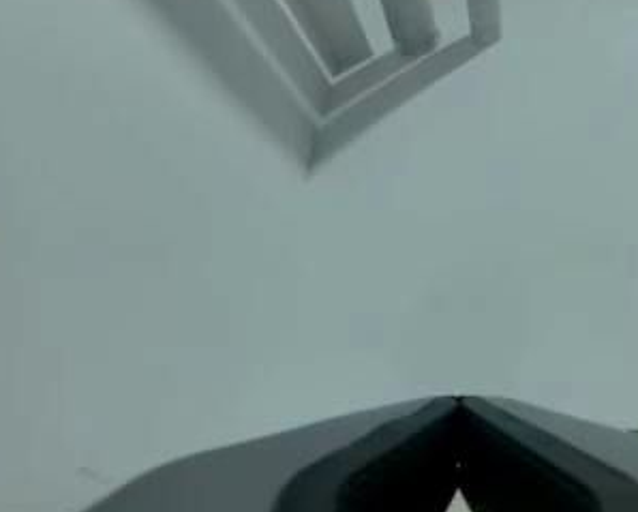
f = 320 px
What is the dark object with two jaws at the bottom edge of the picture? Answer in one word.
Gripper

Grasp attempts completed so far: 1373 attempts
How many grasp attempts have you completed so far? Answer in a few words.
1373 attempts

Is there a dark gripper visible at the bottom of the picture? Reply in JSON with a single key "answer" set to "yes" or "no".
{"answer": "yes"}

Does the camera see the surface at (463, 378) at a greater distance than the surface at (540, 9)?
no

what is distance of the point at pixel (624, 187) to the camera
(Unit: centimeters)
43.9

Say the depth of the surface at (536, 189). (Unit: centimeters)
54.6

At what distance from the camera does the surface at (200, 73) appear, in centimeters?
59.2

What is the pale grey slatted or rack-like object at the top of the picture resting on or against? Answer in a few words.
A plain pale surface

